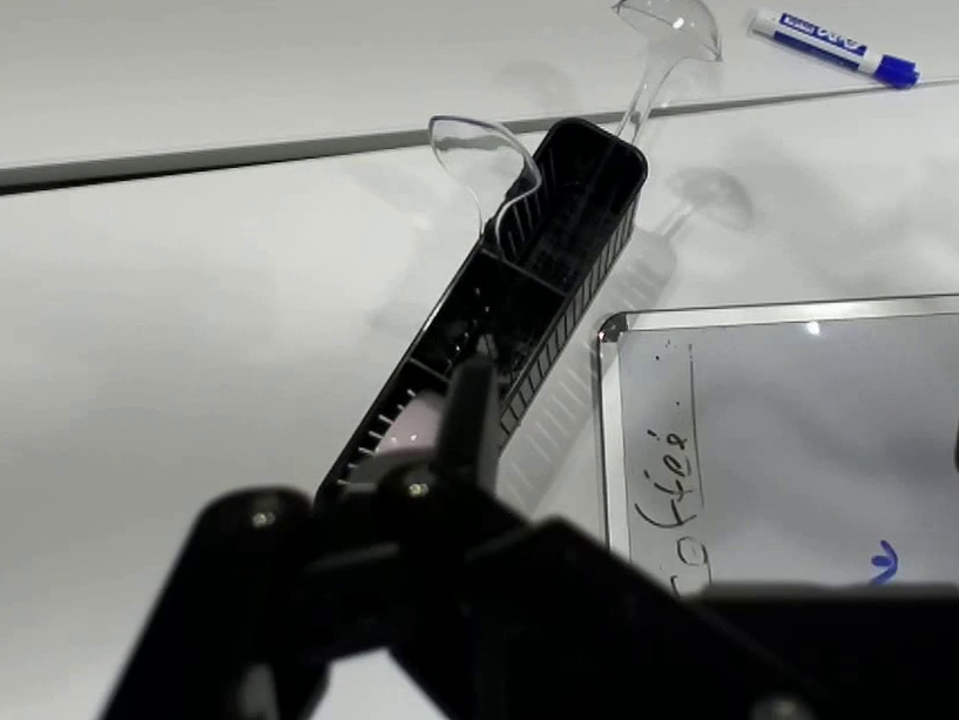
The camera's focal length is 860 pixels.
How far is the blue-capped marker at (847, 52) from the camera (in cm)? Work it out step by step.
Actual span ≈ 12.5 cm
Endpoints: (752, 16), (917, 79)
Apparent span = √((917 - 752)² + (79 - 16)²) = 177 px
Depth = focal length · actual span / apparent span = 860 · 12.5 / 177 = 60.7 cm
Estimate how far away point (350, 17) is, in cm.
65.0
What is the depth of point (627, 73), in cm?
62.8
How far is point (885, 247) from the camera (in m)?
0.58
